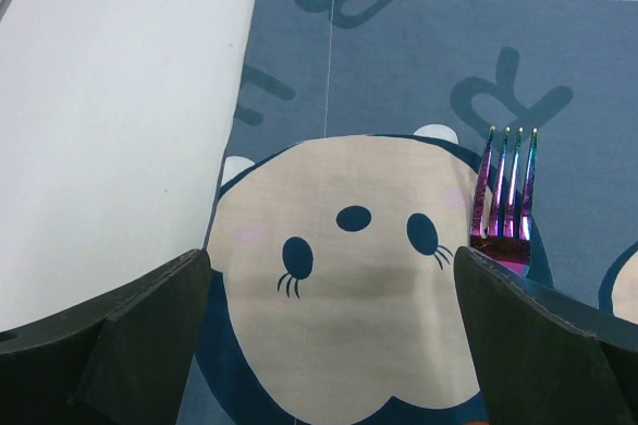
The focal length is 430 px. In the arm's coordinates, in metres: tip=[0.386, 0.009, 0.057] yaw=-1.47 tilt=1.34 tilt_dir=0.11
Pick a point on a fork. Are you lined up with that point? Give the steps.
Fork: pixel (503, 240)
Where the gripper would land if lowered straight down: (332, 288)
Gap right in the image ≈ 0.074 m
Gap up in the image ≈ 0.021 m
Image right, in the arm's axes = (cos(yaw), sin(yaw)) = (cos(-1.47), sin(-1.47)) = (0.101, -0.995)
Image up, in the arm's axes = (-sin(yaw), cos(yaw)) = (0.995, 0.101)
Move = gap right × image right + gap up × image up = 0.074 × (0.101, -0.995) + 0.021 × (0.995, 0.101) = (0.028, -0.072) m
Goal = tip + move = (0.386, 0.009) + (0.028, -0.072) = (0.414, -0.063) m
Length of the move = √(0.028² + (-0.072)²) = 0.077 m
Lined up (within 0.02 m)? 0.077 ≥ 0.02, so no
